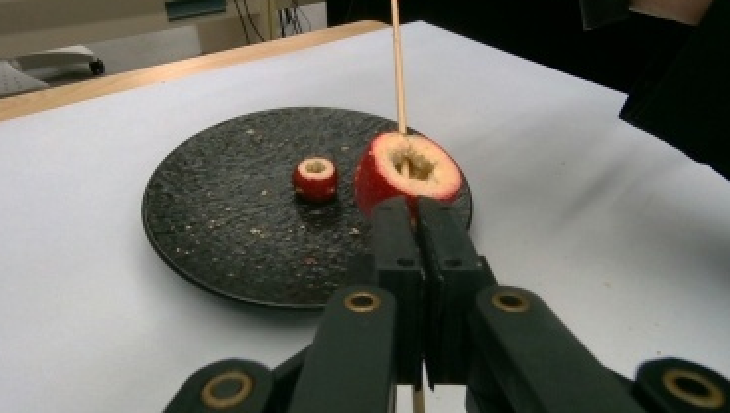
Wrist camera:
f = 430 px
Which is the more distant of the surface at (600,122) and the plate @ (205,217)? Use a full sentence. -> Between the surface at (600,122) and the plate @ (205,217), the object deeper in the scene is the surface at (600,122).
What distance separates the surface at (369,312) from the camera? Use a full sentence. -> Seen from the camera, the surface at (369,312) lies at a depth of 68 mm.
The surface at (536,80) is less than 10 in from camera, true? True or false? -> False.
